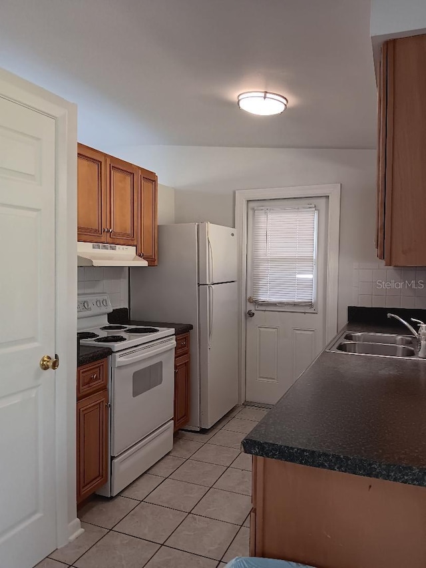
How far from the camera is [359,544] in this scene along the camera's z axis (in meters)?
1.16

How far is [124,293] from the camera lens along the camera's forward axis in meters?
4.02

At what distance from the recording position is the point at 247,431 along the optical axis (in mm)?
3779

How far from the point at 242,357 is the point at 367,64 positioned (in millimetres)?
2943

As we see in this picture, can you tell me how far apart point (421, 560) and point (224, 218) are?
363 cm

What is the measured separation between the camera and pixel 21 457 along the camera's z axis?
204 cm

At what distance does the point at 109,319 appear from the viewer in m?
3.77

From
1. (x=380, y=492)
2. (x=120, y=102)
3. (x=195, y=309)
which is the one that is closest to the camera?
(x=380, y=492)

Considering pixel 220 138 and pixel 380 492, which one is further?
pixel 220 138

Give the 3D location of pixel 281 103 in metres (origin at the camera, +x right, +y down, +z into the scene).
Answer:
(0.41, -1.10, 2.79)

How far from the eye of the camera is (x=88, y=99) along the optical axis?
3.06 metres

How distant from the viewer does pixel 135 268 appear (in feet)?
13.2

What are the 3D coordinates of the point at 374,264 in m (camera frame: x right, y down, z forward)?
(1.39, -0.17, 3.95)

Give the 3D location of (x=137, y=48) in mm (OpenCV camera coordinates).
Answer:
(-369, -1148, 2244)

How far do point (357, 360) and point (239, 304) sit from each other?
222 centimetres

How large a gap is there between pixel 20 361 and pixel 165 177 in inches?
117

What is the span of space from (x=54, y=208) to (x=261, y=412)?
9.43 ft

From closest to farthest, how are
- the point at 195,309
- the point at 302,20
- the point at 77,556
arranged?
the point at 302,20
the point at 77,556
the point at 195,309

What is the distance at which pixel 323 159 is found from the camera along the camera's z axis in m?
4.10

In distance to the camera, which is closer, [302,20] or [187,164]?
[302,20]

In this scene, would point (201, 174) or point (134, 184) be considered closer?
point (134, 184)

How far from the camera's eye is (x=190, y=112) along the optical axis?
325 centimetres

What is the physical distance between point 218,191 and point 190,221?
0.40m
